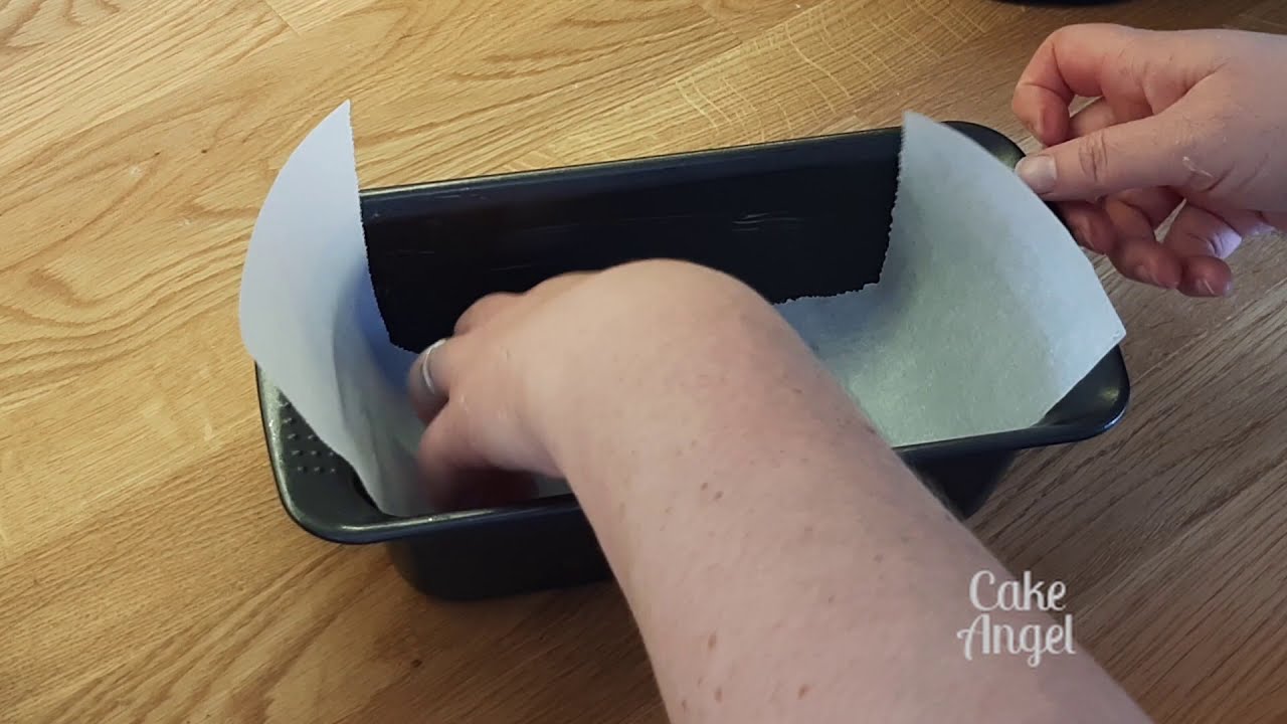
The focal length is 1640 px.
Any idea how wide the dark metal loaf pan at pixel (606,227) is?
Probably around 130 millimeters.

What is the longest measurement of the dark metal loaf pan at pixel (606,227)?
It comes to about 255 millimeters.

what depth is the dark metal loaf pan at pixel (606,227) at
Approximately 531 millimeters.

